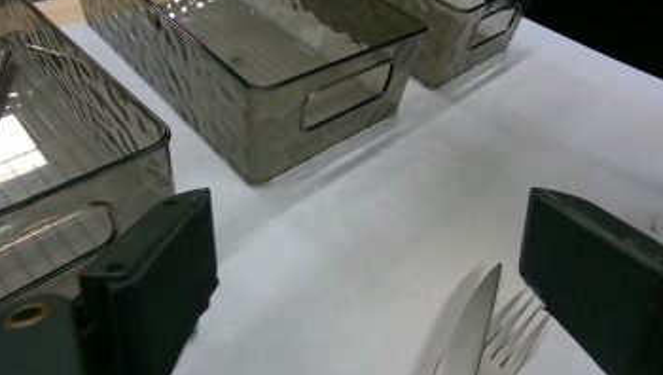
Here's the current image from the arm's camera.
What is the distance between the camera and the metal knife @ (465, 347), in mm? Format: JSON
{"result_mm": 202}
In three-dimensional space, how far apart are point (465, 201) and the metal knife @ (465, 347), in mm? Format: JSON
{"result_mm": 112}
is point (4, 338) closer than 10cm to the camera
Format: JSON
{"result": true}
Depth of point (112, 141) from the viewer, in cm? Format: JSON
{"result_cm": 24.4}
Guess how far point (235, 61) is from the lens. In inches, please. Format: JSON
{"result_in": 14.1}
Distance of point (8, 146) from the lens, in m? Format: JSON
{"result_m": 0.257}
